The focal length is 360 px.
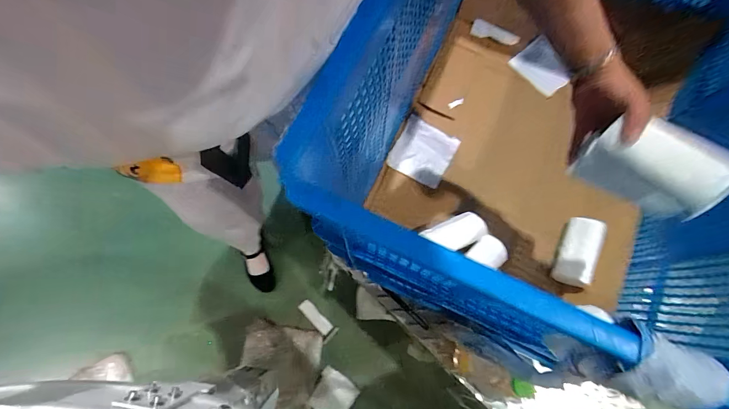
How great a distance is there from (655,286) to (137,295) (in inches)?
54.42

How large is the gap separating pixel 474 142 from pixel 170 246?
1.084 meters

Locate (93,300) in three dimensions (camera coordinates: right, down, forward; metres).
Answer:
(-0.868, 0.309, 1.130)

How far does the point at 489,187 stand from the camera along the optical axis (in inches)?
35.16

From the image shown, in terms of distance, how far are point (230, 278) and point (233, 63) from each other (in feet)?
3.663

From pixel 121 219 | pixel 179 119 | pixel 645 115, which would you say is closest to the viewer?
pixel 179 119

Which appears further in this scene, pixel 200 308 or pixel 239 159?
pixel 200 308

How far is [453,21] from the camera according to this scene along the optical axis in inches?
35.33

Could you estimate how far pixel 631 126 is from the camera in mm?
414

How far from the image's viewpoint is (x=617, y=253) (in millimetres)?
661

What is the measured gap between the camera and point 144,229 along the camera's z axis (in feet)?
4.176

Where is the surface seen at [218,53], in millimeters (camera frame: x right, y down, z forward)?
(-97, -100, 238)

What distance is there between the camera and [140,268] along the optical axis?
48.12 inches

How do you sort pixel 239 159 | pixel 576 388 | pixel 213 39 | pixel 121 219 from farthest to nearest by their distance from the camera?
pixel 121 219
pixel 576 388
pixel 239 159
pixel 213 39

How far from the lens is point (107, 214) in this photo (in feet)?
4.072

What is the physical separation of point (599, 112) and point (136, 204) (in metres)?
1.401

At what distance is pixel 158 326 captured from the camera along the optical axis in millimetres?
1164

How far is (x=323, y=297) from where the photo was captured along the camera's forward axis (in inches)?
47.00

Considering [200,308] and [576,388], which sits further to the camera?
[200,308]

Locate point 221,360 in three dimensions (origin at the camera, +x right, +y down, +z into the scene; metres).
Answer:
(-0.455, 0.494, 1.122)

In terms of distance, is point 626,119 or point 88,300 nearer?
point 626,119

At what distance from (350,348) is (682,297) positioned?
86.2 cm

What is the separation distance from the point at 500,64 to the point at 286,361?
105.8 centimetres
